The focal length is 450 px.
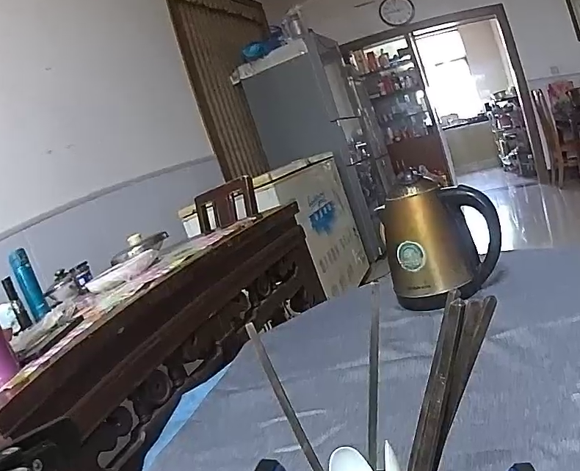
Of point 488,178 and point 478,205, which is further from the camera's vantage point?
point 488,178

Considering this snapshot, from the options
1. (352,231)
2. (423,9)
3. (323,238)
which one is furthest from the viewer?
(423,9)

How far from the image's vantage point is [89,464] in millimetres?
533

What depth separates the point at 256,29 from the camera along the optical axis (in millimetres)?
3941

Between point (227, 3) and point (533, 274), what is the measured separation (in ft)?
11.968

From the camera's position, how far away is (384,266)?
313.7cm

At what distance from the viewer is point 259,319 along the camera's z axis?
1018 millimetres

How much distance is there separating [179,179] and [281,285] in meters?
1.587

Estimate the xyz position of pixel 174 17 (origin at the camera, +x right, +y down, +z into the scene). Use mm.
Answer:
(-854, -1536, 2809)

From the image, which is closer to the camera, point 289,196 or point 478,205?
point 478,205

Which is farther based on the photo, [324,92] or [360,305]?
[324,92]

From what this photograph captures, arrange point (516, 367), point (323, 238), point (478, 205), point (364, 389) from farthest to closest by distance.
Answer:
1. point (323, 238)
2. point (478, 205)
3. point (364, 389)
4. point (516, 367)

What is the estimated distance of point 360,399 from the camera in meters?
0.541

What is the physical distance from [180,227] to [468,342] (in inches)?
92.72

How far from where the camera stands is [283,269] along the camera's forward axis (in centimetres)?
117.2

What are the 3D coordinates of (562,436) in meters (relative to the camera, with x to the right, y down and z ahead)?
(0.250, 0.180, 0.331)

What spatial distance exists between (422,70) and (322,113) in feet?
6.680

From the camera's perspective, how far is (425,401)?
0.189 metres

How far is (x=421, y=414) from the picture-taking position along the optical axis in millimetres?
192

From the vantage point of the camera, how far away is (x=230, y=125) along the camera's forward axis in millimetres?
3162

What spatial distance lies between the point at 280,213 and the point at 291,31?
8.107 ft

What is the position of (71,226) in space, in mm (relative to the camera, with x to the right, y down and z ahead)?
(-937, -91, 1782)

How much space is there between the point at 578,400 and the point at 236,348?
68.2 cm
